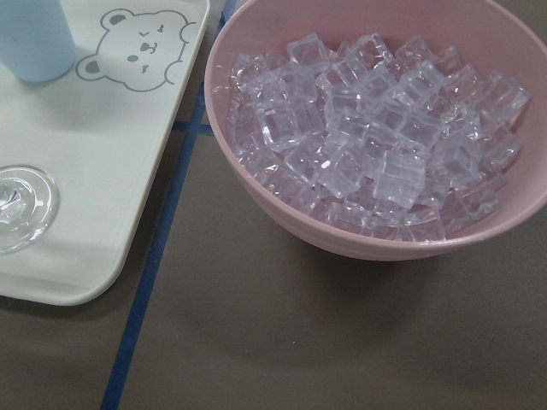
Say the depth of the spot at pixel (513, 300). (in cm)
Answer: 26 centimetres.
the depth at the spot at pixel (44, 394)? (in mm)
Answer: 233 millimetres.
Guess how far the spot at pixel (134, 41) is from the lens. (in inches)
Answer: 14 inches.
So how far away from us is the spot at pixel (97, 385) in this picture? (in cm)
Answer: 24 centimetres.
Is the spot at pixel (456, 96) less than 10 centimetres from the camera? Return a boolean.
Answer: False
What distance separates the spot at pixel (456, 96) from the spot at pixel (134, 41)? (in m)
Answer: 0.28 metres.
